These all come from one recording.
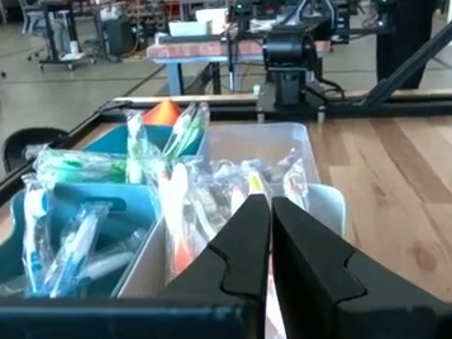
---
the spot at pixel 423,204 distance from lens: 17.4 inches
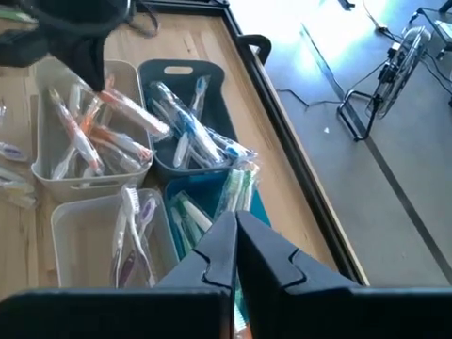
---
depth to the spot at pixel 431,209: 71.5 inches
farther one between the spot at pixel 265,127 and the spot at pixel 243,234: the spot at pixel 265,127
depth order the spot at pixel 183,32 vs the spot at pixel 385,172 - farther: the spot at pixel 385,172
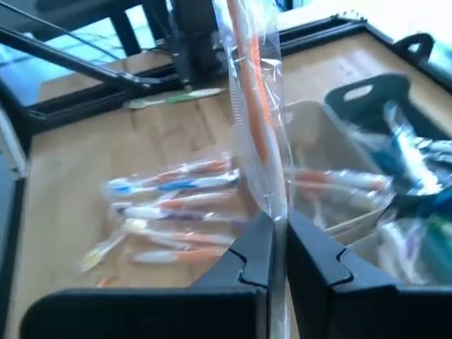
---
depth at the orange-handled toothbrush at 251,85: 3.8 inches
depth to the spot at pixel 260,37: 3.8 inches
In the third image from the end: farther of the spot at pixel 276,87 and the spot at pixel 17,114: the spot at pixel 17,114
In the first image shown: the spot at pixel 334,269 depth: 2.7 inches
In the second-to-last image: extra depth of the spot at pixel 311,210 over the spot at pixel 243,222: 16.6 inches
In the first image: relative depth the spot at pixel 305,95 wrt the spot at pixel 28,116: -101.0 inches
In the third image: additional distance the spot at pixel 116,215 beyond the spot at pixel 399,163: 2.4 inches
